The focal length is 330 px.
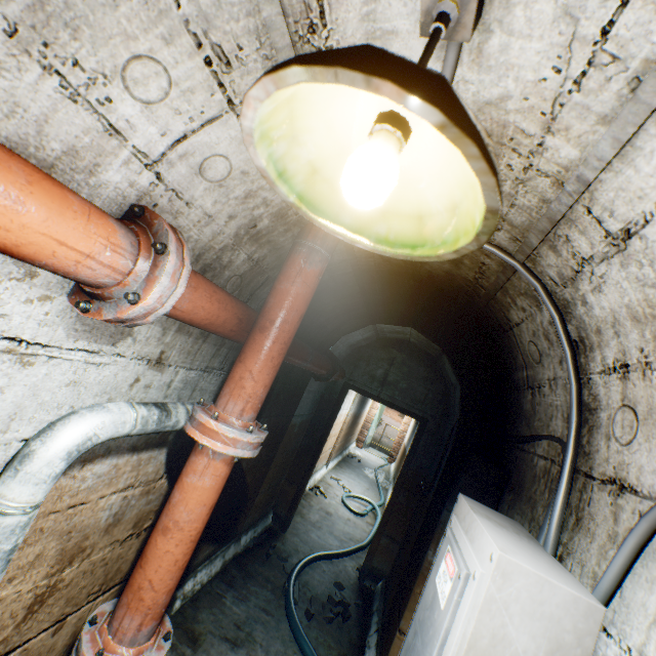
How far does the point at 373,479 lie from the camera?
30.5 ft

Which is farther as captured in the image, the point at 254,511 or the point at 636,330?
the point at 254,511

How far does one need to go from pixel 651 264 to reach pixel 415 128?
691 millimetres

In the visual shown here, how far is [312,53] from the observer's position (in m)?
0.41

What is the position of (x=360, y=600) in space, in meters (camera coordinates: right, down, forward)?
(0.37, 3.13, 3.78)

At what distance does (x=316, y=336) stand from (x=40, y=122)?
8.66ft

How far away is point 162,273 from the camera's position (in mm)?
977

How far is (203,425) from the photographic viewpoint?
1469mm

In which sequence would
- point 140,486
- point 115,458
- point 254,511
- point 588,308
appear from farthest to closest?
point 254,511 > point 140,486 > point 115,458 > point 588,308

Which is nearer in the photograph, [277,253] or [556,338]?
[556,338]

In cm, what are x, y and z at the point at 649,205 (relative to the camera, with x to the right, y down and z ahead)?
(74, -28, 75)

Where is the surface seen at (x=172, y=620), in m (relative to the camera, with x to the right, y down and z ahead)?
(-1.19, 2.25, 2.52)

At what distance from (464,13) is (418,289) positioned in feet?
6.39

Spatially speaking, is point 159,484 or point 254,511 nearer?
point 159,484

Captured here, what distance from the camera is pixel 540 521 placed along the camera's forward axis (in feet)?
4.12

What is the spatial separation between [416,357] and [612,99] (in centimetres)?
409

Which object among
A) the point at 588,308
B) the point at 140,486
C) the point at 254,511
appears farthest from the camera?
the point at 254,511

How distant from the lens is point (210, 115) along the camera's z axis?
1003 millimetres

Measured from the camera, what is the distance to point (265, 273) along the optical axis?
188 centimetres

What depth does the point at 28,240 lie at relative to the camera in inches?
28.7

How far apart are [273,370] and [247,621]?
264 centimetres

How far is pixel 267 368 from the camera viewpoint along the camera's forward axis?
1.59 meters

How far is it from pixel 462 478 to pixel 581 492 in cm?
183
